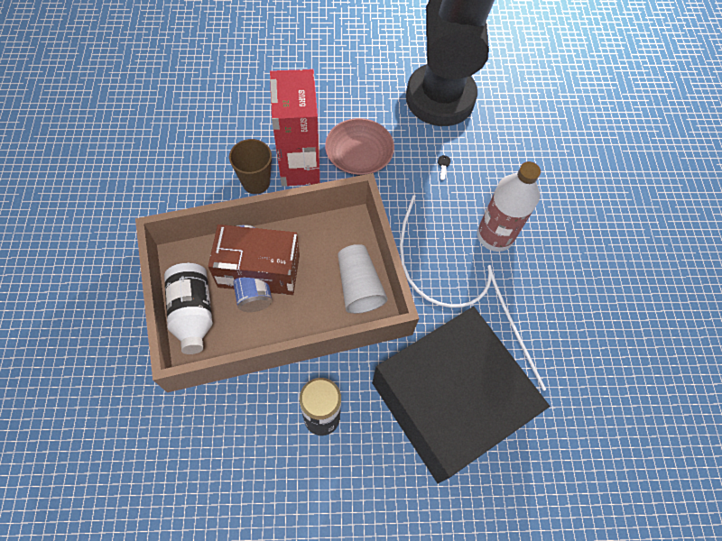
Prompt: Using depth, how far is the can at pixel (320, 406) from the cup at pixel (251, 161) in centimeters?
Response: Around 47 centimetres.

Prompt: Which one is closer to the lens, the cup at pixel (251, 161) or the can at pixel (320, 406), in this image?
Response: The can, I think.

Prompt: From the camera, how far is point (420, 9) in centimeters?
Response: Close to 121 centimetres.

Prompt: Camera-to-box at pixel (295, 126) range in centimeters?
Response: I'd say 86 centimetres.

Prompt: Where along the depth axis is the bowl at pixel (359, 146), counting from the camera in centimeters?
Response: Around 105 centimetres.

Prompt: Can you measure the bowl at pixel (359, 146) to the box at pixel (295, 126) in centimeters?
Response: 21 centimetres or so.

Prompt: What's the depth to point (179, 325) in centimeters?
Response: It's 82 centimetres away.

